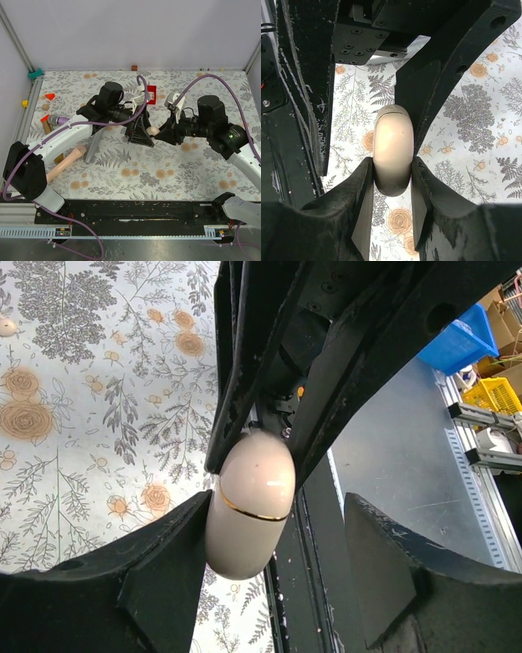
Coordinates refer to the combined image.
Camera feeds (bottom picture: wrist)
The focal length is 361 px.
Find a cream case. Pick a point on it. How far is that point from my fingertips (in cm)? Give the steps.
Where the fingertips would meet: at (277, 501), depth ≈ 14.9 cm
Cream case: at (249, 493), depth ≈ 10.0 cm
Ahead = object depth - fingertip depth = 10.0 - 14.9 = -4.9 cm
Right of the fingertips ≈ -0.7 cm
Down from the fingertips ≈ -0.8 cm
Total distance = √(ahead² + right² + down²) = √((-4.9)² + (-0.7)² + (-0.8)²) = 5.0 cm
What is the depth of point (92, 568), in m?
0.070
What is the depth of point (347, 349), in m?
0.114
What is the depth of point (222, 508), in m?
0.102
